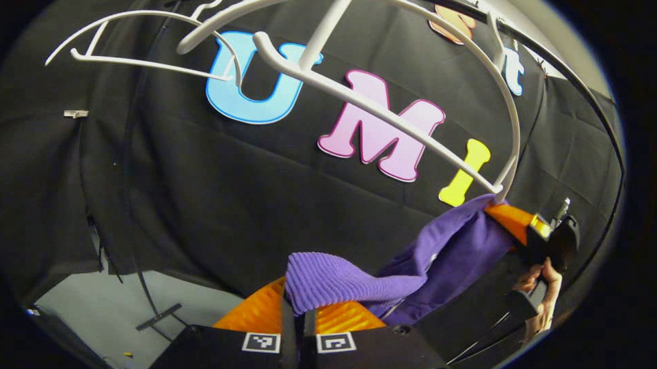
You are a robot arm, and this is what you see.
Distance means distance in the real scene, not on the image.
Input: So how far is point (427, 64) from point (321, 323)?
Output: 76.0 centimetres
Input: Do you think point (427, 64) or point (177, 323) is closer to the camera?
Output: Point (427, 64)
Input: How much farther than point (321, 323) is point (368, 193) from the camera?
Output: 59.6 centimetres
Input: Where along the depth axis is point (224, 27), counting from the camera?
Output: 44.2 centimetres
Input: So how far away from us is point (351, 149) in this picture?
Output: 63.3 centimetres
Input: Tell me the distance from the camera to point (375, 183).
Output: 67.6 centimetres
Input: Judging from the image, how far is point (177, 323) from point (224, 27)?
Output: 139.9 centimetres
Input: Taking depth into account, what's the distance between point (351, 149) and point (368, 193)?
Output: 16.6 centimetres
